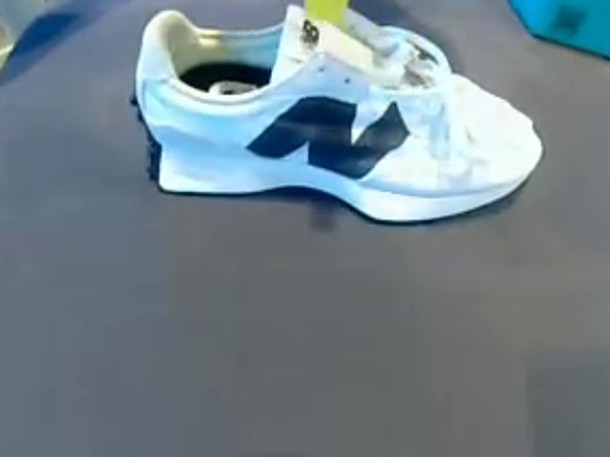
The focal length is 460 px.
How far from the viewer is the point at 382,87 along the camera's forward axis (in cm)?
25.9

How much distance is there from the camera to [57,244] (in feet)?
0.998

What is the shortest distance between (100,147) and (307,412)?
0.898 ft

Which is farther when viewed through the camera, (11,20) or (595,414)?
(11,20)

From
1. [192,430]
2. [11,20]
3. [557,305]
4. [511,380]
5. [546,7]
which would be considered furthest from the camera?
[11,20]

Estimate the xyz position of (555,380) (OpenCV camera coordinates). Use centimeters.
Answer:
(17.0, 9.4, 26.0)

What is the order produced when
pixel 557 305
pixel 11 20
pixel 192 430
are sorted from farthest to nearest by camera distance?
1. pixel 11 20
2. pixel 557 305
3. pixel 192 430

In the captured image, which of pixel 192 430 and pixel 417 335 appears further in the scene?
pixel 417 335

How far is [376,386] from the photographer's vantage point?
255mm

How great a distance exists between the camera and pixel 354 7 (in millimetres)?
483

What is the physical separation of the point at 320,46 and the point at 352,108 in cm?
4.3

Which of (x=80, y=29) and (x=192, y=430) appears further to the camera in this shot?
(x=80, y=29)

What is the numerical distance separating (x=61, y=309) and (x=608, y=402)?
0.390m

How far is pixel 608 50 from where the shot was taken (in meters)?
0.481

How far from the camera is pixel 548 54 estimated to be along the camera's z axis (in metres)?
0.470

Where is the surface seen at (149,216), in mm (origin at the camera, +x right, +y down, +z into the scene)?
(-112, -12, 317)

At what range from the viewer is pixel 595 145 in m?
0.388

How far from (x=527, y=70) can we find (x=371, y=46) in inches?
10.59

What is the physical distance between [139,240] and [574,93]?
464 millimetres

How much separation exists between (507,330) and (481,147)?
0.124 m

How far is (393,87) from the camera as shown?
0.855 ft

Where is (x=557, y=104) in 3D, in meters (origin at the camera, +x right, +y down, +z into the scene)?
(0.260, -0.144, 0.415)

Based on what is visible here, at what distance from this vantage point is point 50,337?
0.870 feet
